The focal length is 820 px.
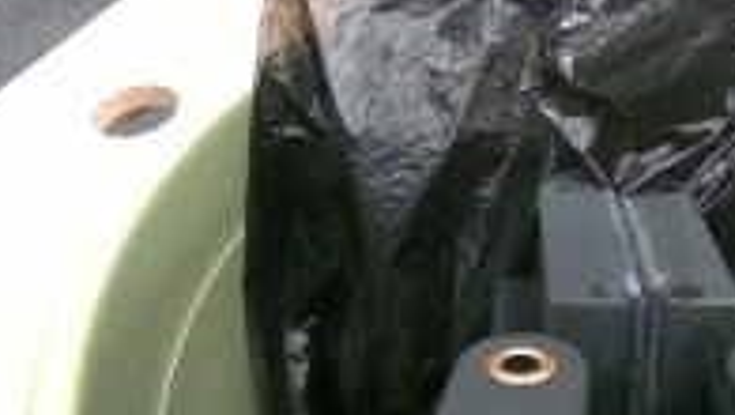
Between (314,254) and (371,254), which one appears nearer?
(371,254)

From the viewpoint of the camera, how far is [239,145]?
19.9 centimetres

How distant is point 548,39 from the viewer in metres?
0.14

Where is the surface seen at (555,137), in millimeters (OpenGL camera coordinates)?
(31, 12, -133)

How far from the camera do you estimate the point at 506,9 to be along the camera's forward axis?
148 mm

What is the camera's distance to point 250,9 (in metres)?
0.57

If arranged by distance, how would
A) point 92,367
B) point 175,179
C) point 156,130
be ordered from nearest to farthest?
point 92,367, point 175,179, point 156,130

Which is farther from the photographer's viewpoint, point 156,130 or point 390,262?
point 156,130

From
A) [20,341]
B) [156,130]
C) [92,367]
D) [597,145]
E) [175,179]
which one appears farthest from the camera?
[156,130]

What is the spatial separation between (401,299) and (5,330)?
319mm

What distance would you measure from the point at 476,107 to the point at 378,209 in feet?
0.08

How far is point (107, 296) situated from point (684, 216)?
108 mm

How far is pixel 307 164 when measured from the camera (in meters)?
0.16

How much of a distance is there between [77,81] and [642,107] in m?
0.46

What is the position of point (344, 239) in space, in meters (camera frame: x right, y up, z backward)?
(-0.004, -0.006, -0.160)

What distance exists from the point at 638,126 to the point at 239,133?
10.0 centimetres

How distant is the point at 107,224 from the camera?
0.563ft

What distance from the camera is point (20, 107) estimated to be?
52.4 centimetres

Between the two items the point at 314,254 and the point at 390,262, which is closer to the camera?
the point at 390,262

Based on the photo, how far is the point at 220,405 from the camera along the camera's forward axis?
193 mm

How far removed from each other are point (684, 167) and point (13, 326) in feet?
1.19

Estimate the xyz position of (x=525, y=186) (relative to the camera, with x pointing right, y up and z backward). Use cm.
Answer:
(2.7, 0.3, -13.6)

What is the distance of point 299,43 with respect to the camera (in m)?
0.16
